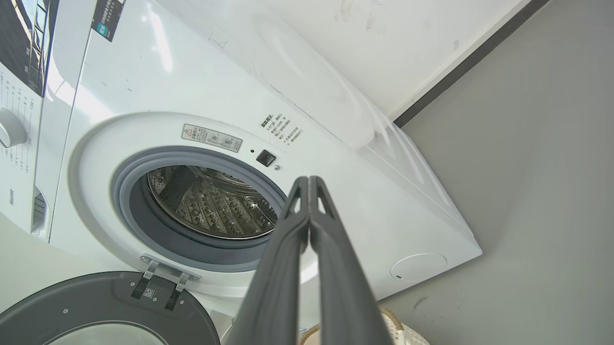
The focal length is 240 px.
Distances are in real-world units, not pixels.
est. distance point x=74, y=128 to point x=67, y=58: 99 millimetres.
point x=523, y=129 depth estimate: 547 millimetres.
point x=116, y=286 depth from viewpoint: 469 millimetres.
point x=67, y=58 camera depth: 257 millimetres.
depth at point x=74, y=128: 311 millimetres.
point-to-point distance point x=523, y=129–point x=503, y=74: 232 millimetres.
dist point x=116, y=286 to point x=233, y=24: 547 millimetres.
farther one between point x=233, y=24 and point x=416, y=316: Point x=416, y=316.
